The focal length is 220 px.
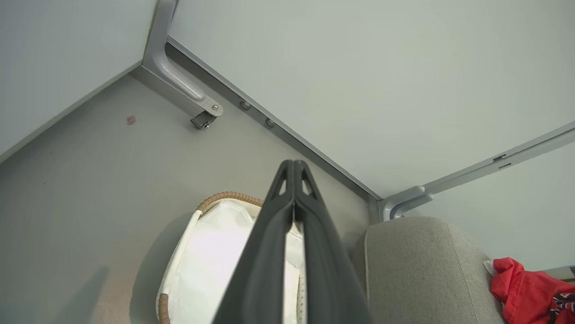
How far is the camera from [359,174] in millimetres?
818

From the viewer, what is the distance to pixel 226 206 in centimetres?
39.2

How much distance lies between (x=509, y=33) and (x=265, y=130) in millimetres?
651

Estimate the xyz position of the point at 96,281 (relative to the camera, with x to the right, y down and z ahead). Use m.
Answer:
(-0.311, 0.206, 0.332)

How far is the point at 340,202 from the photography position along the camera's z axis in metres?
0.83

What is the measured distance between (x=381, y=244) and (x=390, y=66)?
1.495 ft

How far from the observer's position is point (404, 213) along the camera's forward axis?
919 millimetres

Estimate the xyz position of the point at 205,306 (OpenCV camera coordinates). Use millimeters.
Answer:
(-137, 249, 348)

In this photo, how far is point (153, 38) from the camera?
0.44 m

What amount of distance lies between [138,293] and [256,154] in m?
0.43

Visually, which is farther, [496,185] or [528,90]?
[496,185]

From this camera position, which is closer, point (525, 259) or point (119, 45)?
point (119, 45)

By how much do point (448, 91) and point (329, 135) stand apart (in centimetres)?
33.2

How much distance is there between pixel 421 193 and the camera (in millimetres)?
808

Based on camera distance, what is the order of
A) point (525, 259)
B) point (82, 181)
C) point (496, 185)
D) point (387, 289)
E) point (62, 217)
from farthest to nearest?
point (525, 259), point (496, 185), point (387, 289), point (82, 181), point (62, 217)

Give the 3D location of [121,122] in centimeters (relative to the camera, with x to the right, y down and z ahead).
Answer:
(-37.0, -7.0, 47.1)

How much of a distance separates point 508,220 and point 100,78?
4.510 ft

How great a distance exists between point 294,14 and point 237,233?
1.607 ft

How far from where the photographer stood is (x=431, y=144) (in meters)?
0.67

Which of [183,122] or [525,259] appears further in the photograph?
[525,259]

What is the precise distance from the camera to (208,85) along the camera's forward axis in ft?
2.24

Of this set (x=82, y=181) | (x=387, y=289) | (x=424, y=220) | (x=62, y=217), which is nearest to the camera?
(x=62, y=217)

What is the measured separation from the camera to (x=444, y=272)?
1.470 ft
